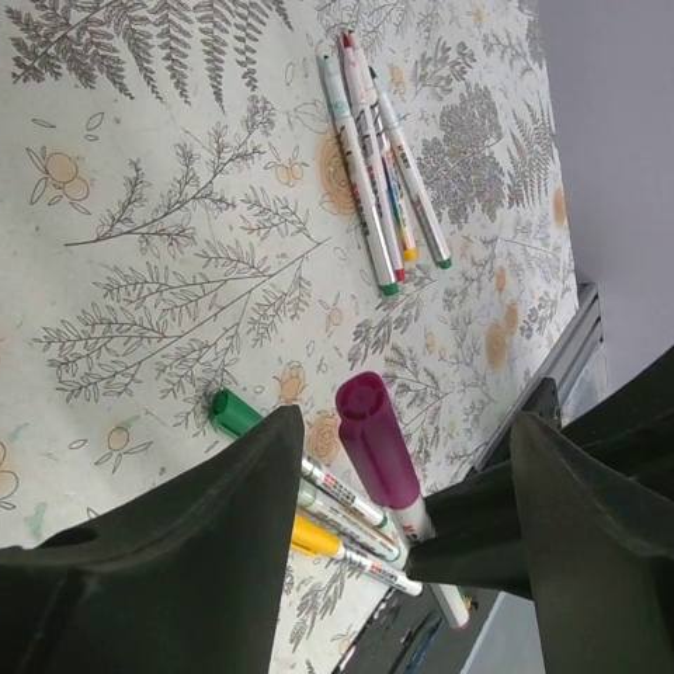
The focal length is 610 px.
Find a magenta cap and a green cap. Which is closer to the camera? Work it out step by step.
Magenta cap: at (372, 435), depth ≈ 12.8 cm
Green cap: at (230, 414), depth ≈ 24.6 cm
Compare the depths: 12.8 < 24.6
Answer: magenta cap
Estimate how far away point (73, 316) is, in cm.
19.9
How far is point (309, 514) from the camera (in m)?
0.29
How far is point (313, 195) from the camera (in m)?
0.30
